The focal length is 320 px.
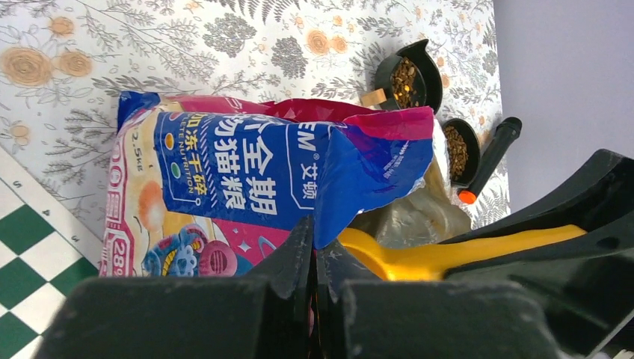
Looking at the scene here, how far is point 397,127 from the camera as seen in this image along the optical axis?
0.155 metres

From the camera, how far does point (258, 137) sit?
16.5 cm

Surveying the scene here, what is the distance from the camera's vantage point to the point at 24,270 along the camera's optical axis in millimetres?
317

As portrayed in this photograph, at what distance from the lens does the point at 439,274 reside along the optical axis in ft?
0.613

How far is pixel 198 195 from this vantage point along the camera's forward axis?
0.635 feet

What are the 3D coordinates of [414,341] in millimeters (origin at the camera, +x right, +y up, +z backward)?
(9, -15, -30)

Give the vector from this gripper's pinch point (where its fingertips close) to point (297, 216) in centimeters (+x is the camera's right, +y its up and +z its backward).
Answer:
(-0.8, 0.2, -0.9)

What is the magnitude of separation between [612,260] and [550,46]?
28.54 inches

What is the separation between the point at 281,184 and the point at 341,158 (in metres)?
0.038

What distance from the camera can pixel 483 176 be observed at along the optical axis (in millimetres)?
671

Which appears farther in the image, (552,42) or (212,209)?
(552,42)

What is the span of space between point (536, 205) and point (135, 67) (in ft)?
1.368

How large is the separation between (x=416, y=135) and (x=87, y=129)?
0.358m

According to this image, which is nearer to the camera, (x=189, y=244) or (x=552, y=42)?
(x=189, y=244)

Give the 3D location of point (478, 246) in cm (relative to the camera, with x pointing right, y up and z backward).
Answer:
(9.5, -3.8, -18.9)

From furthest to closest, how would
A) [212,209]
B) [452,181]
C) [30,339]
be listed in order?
1. [452,181]
2. [30,339]
3. [212,209]

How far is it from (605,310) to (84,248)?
1.434 feet

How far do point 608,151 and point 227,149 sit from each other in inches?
8.74

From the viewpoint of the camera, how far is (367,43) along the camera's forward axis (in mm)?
551

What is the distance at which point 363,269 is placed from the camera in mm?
86

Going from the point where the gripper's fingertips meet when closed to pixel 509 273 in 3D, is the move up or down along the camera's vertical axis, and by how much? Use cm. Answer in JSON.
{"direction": "down", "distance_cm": 3.0}

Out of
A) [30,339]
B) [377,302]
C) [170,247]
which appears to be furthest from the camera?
[30,339]

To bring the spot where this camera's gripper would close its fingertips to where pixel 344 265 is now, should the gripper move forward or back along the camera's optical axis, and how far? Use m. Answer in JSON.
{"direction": "back", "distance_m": 0.062}

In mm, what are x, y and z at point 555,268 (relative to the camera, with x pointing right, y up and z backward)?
(122, -44, -163)

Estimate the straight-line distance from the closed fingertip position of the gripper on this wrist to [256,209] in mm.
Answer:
39

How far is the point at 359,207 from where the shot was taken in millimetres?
128

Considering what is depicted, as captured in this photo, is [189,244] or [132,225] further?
[132,225]
